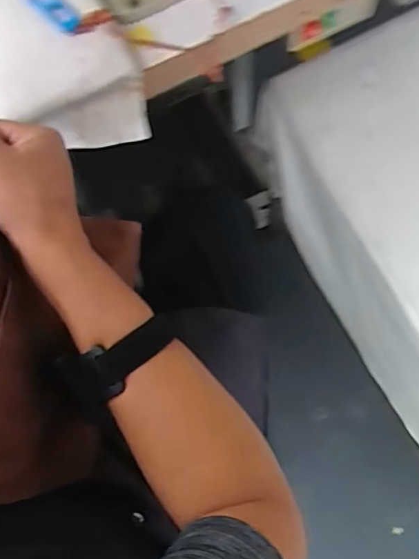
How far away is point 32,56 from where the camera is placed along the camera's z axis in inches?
20.03

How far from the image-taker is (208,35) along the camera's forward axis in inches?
20.45

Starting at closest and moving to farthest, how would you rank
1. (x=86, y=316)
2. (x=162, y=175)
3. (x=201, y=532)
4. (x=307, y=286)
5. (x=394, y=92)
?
(x=201, y=532) → (x=86, y=316) → (x=394, y=92) → (x=162, y=175) → (x=307, y=286)

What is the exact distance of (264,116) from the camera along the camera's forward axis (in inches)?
31.21

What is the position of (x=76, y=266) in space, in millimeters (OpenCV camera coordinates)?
(-89, -8, 346)

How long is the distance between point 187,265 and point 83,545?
407 millimetres

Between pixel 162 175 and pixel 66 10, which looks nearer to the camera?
pixel 66 10

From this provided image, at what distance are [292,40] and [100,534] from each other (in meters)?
0.55

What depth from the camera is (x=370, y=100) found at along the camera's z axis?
732 mm

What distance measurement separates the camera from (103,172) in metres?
1.01

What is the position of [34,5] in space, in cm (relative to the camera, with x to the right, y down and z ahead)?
(-16.5, -25.8, 50.9)

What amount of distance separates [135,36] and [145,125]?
0.262 feet

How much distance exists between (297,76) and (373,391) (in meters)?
0.67

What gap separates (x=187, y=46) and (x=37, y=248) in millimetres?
285

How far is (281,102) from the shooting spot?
749mm

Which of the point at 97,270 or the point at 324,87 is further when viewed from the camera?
the point at 324,87

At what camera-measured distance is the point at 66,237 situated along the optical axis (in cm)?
35.3

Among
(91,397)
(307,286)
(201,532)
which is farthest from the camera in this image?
(307,286)

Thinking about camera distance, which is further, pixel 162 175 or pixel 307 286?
pixel 307 286

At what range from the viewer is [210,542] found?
0.26 meters

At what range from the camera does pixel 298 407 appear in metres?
1.16

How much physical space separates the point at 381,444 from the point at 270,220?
58.1 cm

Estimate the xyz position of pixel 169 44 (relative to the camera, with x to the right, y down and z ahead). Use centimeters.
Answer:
(-3.8, -22.8, 51.5)
